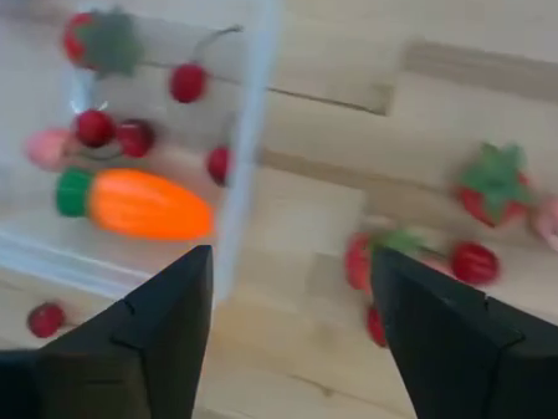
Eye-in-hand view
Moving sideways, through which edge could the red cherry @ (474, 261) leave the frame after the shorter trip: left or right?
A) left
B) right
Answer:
B
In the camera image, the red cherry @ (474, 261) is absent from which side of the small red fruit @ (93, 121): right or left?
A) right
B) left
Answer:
B
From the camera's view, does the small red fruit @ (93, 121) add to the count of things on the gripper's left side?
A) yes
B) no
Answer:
A
